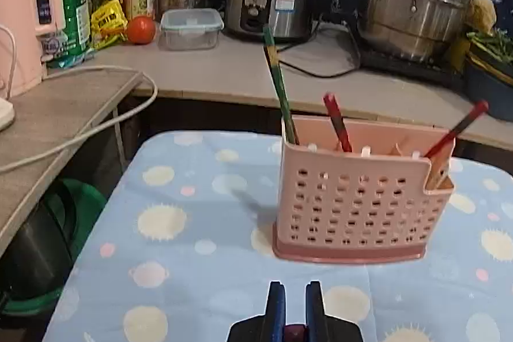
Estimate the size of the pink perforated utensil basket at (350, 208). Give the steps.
Physical span ≈ 15.8 cm
Edge pixels: (358, 263), (371, 122)
Span in the image = √((371 − 358)² + (263 − 122)²) = 142 px
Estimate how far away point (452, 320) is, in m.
0.345
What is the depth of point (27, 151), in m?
0.374
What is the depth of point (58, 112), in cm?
45.5
